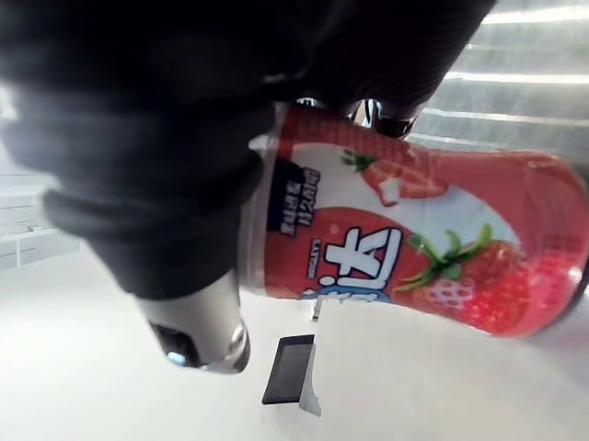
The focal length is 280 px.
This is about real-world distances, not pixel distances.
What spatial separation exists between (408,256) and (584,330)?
0.059 metres

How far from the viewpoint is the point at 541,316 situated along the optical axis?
8.1cm

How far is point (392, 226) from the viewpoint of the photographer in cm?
8.1

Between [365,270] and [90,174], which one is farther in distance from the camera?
[365,270]

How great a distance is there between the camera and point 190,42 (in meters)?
0.041

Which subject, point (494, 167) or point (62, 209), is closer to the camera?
point (62, 209)

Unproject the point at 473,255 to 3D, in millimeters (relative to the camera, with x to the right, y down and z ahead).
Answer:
(55, 7, 82)

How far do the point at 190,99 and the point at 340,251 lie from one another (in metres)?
0.055

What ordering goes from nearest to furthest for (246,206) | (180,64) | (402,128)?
(180,64)
(246,206)
(402,128)

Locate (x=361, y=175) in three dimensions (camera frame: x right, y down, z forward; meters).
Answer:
(0.021, -0.016, 0.080)

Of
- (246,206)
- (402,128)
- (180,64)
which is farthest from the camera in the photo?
(402,128)

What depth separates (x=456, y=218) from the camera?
0.265 ft

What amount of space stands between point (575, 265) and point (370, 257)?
5.5 centimetres

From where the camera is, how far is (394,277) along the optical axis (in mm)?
85

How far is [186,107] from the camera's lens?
46 millimetres

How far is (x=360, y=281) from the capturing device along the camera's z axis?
0.280 feet

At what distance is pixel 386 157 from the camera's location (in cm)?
8.2

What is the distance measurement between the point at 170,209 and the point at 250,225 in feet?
0.086

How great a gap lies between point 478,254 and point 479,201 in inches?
0.61

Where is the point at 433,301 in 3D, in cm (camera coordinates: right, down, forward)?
(4.6, 2.2, 8.8)

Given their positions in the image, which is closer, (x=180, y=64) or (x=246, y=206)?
(x=180, y=64)

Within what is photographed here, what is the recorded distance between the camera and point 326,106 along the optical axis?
0.090 meters

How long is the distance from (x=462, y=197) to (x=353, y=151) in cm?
3.4
